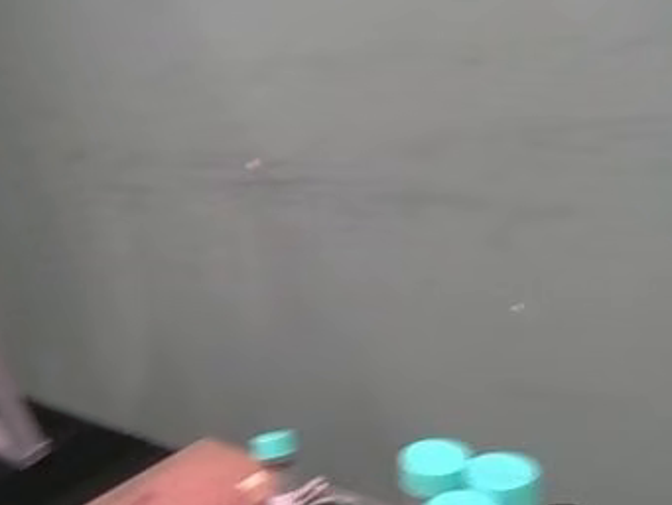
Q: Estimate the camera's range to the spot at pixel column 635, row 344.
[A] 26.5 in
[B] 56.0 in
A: [A]
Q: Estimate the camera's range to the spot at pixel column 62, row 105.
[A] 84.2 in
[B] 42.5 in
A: [B]
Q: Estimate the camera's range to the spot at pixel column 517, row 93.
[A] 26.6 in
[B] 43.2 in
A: [A]
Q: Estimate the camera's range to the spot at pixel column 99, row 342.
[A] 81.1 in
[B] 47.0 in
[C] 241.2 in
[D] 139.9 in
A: [B]
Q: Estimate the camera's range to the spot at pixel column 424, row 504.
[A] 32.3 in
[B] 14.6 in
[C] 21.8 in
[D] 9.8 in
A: [B]
